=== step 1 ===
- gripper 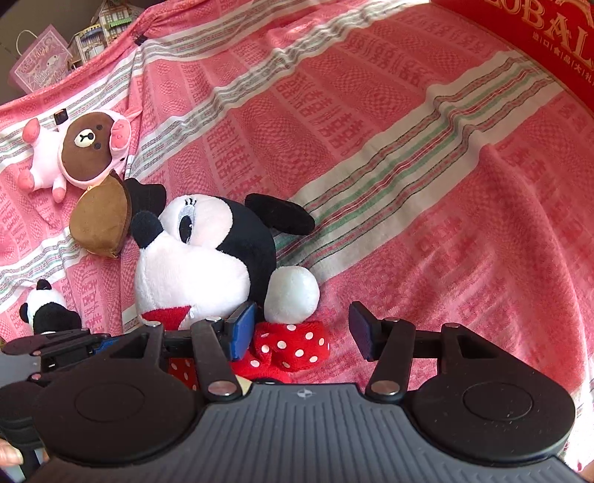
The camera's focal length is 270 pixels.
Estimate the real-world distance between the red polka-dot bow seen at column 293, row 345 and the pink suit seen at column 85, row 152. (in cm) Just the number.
39.5
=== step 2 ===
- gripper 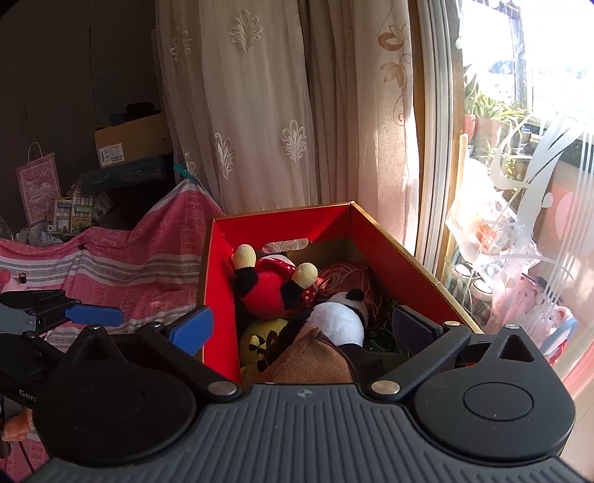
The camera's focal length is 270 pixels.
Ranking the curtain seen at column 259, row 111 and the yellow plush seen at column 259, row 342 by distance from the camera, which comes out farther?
curtain
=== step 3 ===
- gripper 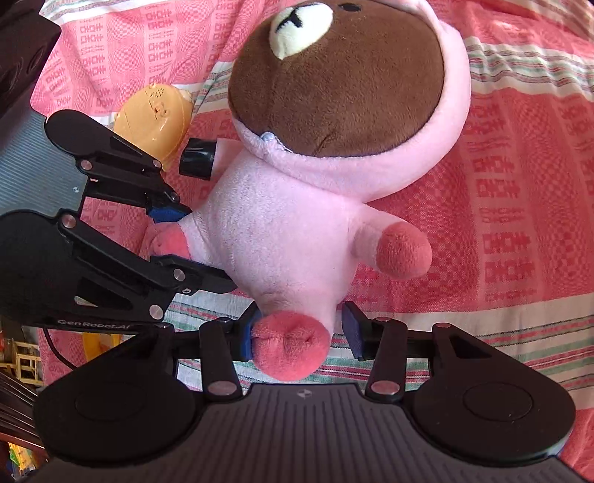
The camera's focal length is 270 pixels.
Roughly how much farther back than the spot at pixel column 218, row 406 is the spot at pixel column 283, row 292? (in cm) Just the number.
8.0
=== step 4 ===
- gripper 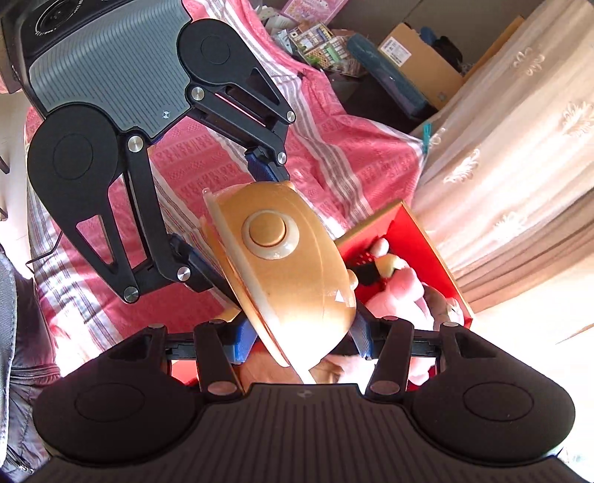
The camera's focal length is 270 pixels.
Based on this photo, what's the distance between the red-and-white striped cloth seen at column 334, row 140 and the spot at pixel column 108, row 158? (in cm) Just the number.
69.8
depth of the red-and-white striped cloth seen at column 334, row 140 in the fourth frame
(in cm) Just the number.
71.1
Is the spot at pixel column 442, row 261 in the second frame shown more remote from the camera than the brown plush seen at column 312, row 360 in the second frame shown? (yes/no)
yes
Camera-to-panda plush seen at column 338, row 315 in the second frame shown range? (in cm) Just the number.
27.1
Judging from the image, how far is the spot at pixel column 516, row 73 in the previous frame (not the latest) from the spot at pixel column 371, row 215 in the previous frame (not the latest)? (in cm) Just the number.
23.6
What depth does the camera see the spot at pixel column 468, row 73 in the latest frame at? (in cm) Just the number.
50.8
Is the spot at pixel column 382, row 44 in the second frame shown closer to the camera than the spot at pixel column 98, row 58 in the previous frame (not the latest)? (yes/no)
no
